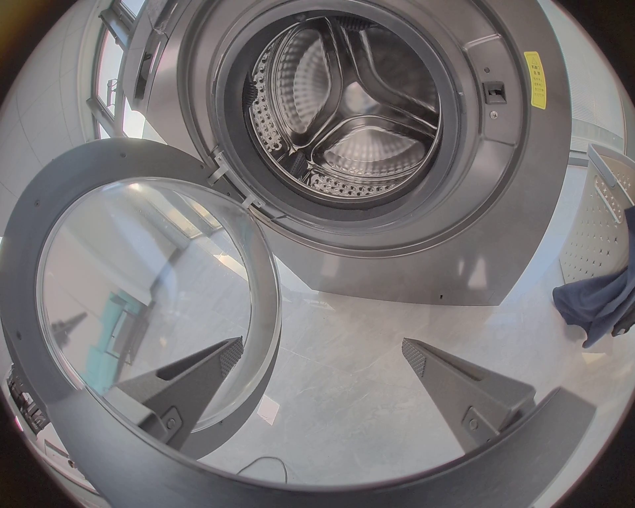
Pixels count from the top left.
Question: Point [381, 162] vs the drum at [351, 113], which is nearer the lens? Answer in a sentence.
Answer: Point [381, 162] and the drum at [351, 113] differ in depth, and the closer of them is the drum at [351, 113].

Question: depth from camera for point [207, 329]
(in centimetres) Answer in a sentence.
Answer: Point [207, 329] appears at a camera distance of 87.2 cm.

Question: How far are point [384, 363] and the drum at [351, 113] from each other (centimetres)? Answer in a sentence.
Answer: As the crow flies, point [384, 363] to the drum at [351, 113] is 63.9 cm.

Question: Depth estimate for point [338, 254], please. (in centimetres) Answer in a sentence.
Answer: Relative to the camera, point [338, 254] sits at a depth of 34.8 cm.

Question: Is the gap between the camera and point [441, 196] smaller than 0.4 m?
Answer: yes

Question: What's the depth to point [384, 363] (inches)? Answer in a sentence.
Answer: The depth of point [384, 363] is 15.0 in.

